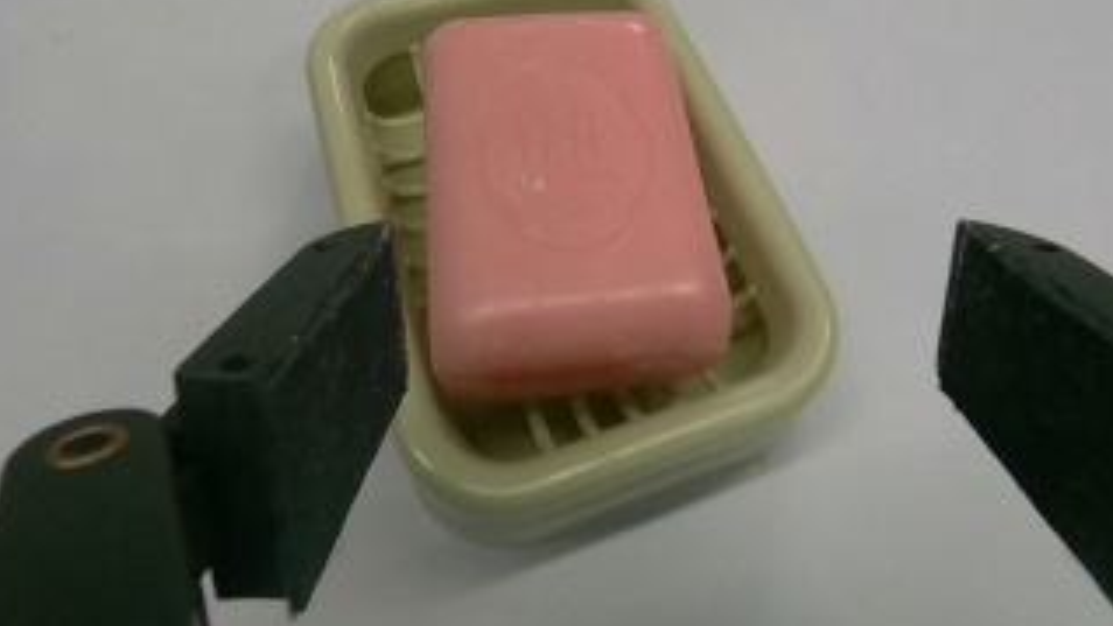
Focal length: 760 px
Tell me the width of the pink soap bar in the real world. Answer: I'd put it at 50 mm.
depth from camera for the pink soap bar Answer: 125 mm from the camera.
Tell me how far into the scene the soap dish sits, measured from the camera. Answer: Depth: 126 mm.
